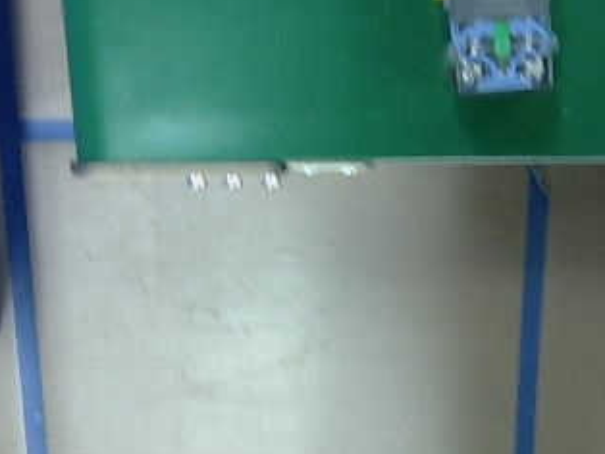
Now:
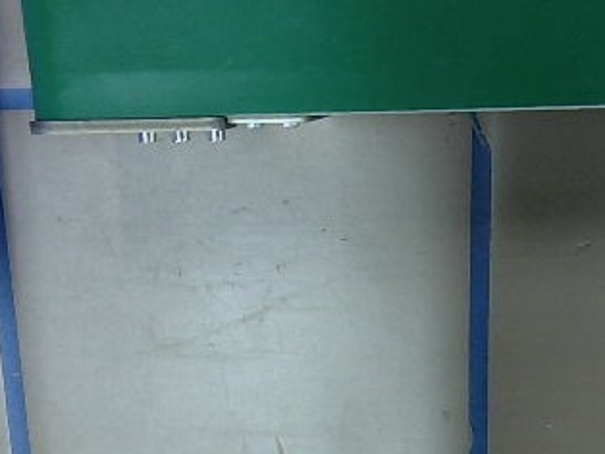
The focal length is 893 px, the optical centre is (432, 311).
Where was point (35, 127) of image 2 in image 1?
[77, 168]
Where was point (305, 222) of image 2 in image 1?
[350, 263]
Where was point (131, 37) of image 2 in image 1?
[184, 78]
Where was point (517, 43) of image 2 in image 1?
[597, 93]
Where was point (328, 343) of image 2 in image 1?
[370, 388]
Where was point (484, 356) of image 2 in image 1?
[532, 404]
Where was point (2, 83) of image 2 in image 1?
[32, 113]
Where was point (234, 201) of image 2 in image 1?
[275, 239]
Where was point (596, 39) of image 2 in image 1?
out of view
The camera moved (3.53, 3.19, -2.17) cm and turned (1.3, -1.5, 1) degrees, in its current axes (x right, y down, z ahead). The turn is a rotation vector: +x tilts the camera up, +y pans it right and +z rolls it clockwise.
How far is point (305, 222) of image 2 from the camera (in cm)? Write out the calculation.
Match in image 1: (350, 263)
Lens distortion: small
With the camera's turn undone = (350, 263) rotated by (-1.3, 1.5, -1) degrees = (373, 285)
Disparity in x = 373 - 305 = 68 px
Pixels from centre = 373 - 432 = -59 px
Depth = (focal length × move right - pixels from centre × move ahead) / disparity = (893 × 3.53 - (-59) × (-2.17)) / 68 = (3152.29 - 128.03) / 68 = 3024.26 / 68 = 44.5 cm
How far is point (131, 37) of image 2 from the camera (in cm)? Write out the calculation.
Match in image 1: (184, 78)
Lens distortion: small
With the camera's turn undone = (184, 78) rotated by (-1.3, 1.5, -1) degrees = (207, 105)
Disparity in x = 207 - 131 = 76 px
Pixels from centre = 207 - 432 = -225 px
Depth = (focal length × move right - pixels from centre × move ahead) / disparity = (893 × 3.53 - (-225) × (-2.17)) / 76 = (3152.29 - 488.25) / 76 = 2664.04 / 76 = 35.1 cm
